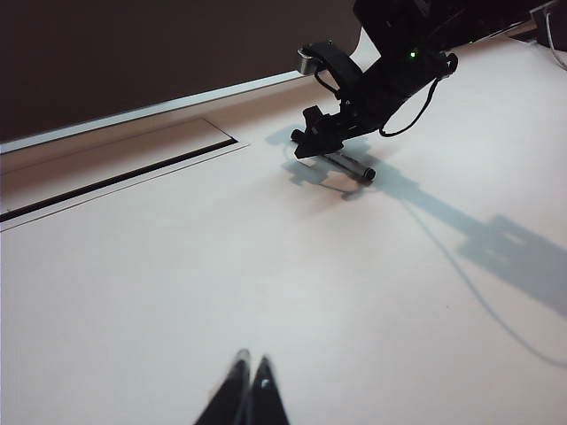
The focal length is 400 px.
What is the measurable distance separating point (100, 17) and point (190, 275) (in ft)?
1.10

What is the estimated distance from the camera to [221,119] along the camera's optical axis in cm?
62.8

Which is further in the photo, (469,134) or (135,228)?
(469,134)

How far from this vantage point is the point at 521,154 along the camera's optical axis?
0.60m

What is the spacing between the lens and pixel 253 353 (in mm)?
313

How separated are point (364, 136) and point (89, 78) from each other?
0.39 meters

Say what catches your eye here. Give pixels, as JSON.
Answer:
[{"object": "thin cable", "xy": [477, 300]}]

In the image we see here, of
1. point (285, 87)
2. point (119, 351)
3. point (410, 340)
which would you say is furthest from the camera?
point (285, 87)

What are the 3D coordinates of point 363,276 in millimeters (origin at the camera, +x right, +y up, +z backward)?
(70, -61, -385)

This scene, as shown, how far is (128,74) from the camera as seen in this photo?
543 millimetres

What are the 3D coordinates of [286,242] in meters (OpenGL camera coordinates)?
(-0.005, -0.030, -0.418)

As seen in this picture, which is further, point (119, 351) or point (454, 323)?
point (454, 323)

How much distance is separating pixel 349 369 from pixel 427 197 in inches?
10.48

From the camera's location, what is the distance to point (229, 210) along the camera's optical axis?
0.45 meters

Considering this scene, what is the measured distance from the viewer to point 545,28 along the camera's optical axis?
3.474ft

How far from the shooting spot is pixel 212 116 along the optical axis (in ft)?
2.08

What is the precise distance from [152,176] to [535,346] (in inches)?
17.06

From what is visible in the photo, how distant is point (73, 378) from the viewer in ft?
0.95
